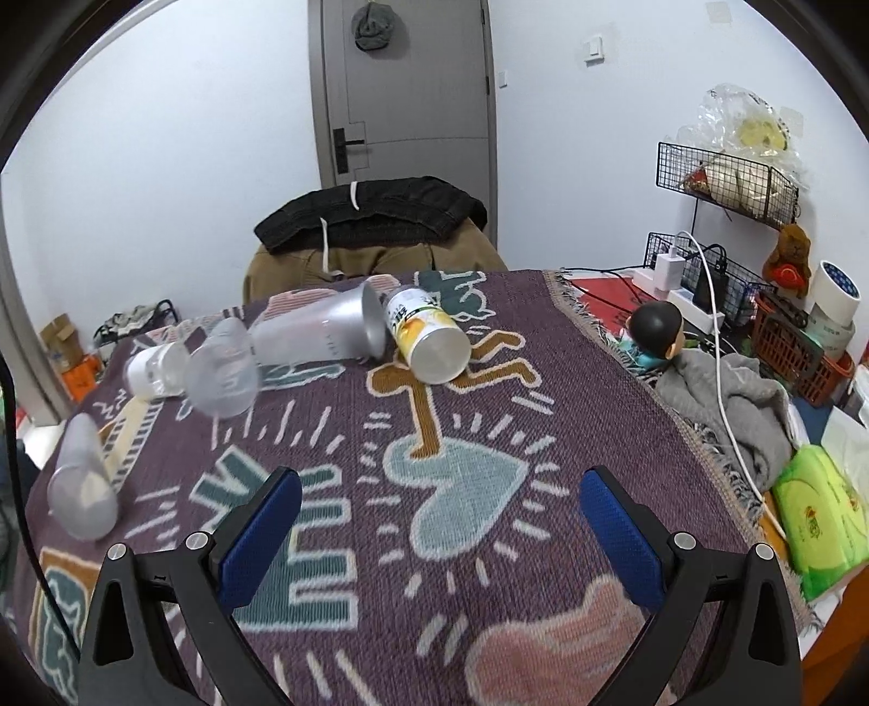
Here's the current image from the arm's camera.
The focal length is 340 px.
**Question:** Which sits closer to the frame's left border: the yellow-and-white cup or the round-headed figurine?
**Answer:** The yellow-and-white cup

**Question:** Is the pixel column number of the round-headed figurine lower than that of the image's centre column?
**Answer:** No

